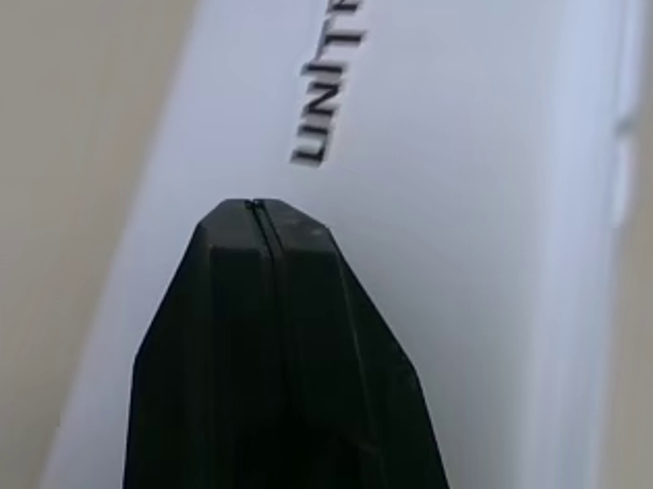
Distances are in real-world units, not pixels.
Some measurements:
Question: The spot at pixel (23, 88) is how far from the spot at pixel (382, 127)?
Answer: It's about 9.6cm.

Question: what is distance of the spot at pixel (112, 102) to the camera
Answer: 18.8cm from the camera.

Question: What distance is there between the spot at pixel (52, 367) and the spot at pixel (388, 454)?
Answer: 10.4cm

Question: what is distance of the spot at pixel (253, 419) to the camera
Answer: The camera is 8.3cm from the spot at pixel (253, 419).

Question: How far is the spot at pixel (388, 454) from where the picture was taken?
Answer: 8.4cm, roughly.

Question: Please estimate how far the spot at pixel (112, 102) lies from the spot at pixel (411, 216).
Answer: 8.3cm

